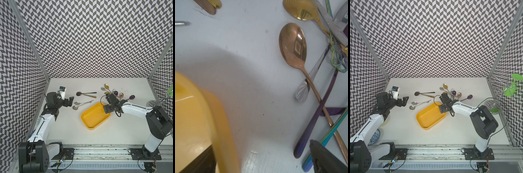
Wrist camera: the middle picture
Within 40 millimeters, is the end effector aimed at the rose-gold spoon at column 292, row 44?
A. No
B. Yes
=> A.
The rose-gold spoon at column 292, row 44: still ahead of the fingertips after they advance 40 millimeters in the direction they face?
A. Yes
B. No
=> A.
